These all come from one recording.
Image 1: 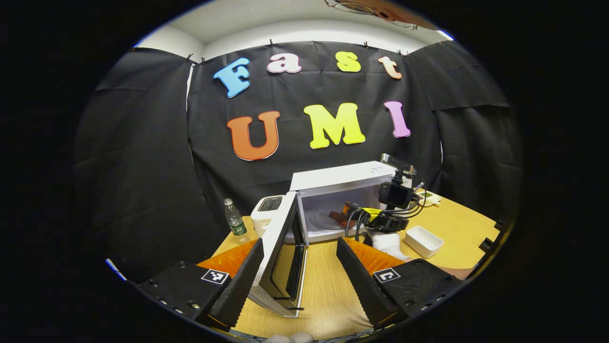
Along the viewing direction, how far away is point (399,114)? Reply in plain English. That's 78.8 centimetres.
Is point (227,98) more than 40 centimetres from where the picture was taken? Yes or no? Yes
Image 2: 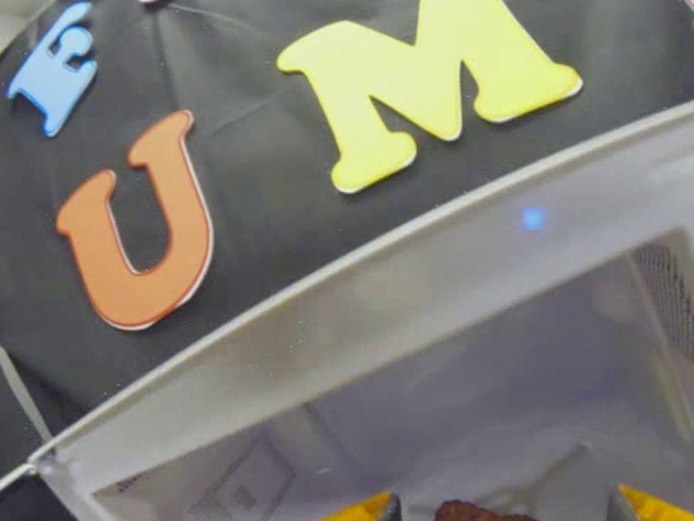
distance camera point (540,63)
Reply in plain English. Depth: 54.0 centimetres.
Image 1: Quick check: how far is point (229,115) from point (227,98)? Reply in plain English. Close to 13.2 centimetres.
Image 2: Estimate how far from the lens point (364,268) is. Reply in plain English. 10.5 centimetres or so.
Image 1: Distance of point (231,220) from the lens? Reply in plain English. Somewhere near 45.1 centimetres.
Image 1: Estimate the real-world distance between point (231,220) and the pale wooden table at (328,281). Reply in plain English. I'd say 37.0 centimetres.
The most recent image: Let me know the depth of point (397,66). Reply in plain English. The depth is 59.8 centimetres.
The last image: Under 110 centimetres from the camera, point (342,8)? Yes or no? Yes
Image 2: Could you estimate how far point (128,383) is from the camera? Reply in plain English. It's 64.7 centimetres away.
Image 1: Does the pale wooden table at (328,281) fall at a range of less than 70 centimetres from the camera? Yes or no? Yes
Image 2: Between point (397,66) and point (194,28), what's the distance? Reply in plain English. The distance is about 38.8 centimetres.
